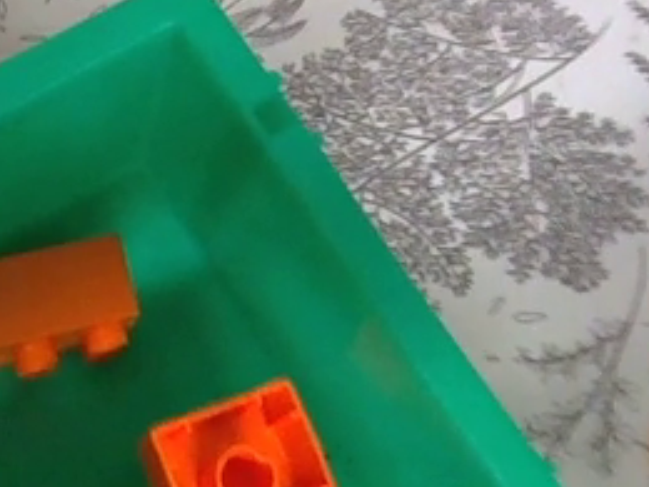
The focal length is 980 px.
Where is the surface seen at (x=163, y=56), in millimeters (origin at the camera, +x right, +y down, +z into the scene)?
(-32, -38, 191)

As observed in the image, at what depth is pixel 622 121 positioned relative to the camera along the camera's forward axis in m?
0.299

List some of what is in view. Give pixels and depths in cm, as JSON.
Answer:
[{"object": "green bin", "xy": [383, 323], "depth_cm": 18.1}]

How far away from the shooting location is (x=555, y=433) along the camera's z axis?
268 millimetres

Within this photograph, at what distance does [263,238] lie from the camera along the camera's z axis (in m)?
0.208

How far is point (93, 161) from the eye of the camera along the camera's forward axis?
22.4 centimetres

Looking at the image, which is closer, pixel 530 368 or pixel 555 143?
pixel 530 368

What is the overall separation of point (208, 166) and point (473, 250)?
93 mm

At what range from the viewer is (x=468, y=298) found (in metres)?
0.271

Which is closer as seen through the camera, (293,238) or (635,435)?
(293,238)

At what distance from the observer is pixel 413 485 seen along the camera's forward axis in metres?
0.212

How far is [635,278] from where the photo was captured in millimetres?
286

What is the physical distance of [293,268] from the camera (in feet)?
0.666

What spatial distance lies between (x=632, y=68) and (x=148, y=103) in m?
0.164

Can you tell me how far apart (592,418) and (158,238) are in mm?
124

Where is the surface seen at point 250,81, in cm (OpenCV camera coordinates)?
(-1.4, -3.1, 18.5)

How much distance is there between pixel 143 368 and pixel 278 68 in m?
0.093

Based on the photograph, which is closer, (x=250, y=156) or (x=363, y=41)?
(x=250, y=156)
